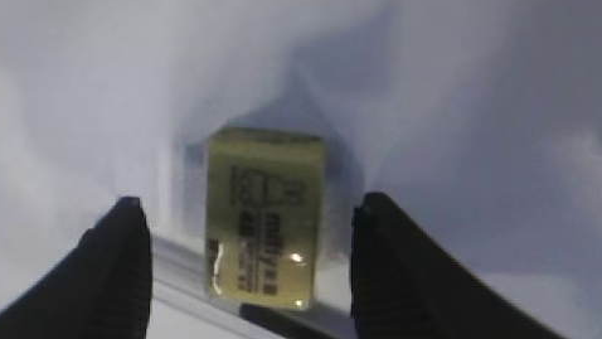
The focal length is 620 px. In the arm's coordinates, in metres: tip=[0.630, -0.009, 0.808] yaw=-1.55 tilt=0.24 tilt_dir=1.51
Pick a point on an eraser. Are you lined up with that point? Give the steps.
Eraser: pixel (265, 219)
Where the gripper would land: (246, 212)
Error right in the image ≈ 0.004 m
Error up in the image ≈ 0.002 m
Image right, in the arm's axes = (cos(yaw), sin(yaw)) = (cos(-1.55), sin(-1.55)) = (0.021, -1.000)
Image up, in the arm's axes = (-sin(yaw), cos(yaw)) = (1.000, 0.021)
Move = error right * image right + error up * image up = 0.004 * (0.021, -1.000) + 0.002 * (1.000, 0.021) = (0.002, -0.004) m
Goal = tip + move = (0.630, -0.009) + (0.002, -0.004) = (0.632, -0.013) m
Length of the move = sqrt(0.002^2 + (-0.004)^2) = 0.004 m
Lined up (within 0.02 m)? 0.004 < 0.02, so yes
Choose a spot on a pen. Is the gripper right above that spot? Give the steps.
Pen: pixel (287, 323)
Where the gripper would land: (246, 212)
Error right in the image ≈ 0.008 m
Error up in the image ≈ -0.028 m
Image right, in the arm's axes = (cos(yaw), sin(yaw)) = (cos(-1.55), sin(-1.55)) = (0.021, -1.000)
Image up, in the arm's axes = (-sin(yaw), cos(yaw)) = (1.000, 0.021)
Move = error right * image right + error up * image up = 0.008 * (0.021, -1.000) + (-0.028) * (1.000, 0.021) = (-0.028, -0.009) m
Goal = tip + move = (0.630, -0.009) + (-0.028, -0.009) = (0.602, -0.018) m
Length of the move = sqrt((-0.028)^2 + (-0.009)^2) = 0.029 m
Lined up (within 0.02 m)? 0.029 >= 0.02, so no
